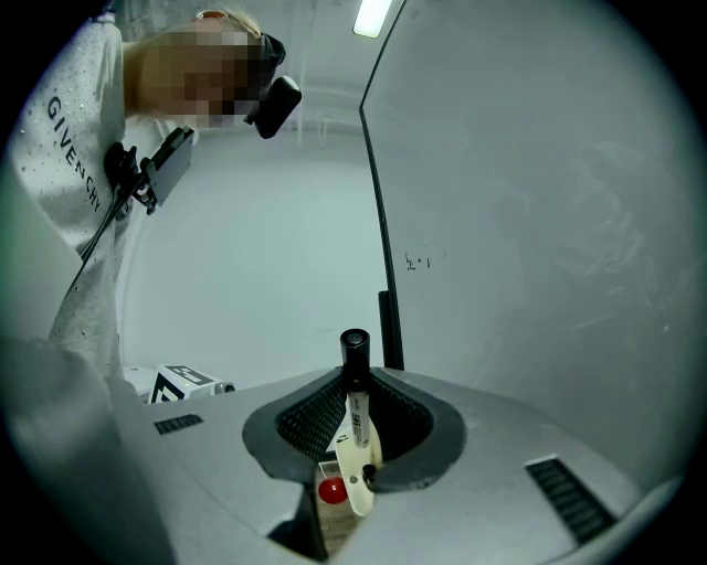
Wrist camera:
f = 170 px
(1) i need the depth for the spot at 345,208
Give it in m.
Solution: The spot at 345,208 sits 1.46 m from the camera.
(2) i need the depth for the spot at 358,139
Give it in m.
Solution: The spot at 358,139 sits 1.73 m from the camera.
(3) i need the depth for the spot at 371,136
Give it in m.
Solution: The spot at 371,136 sits 0.32 m from the camera.
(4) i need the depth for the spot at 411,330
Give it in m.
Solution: The spot at 411,330 sits 0.20 m from the camera.
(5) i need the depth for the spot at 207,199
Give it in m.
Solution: The spot at 207,199 sits 1.16 m from the camera.
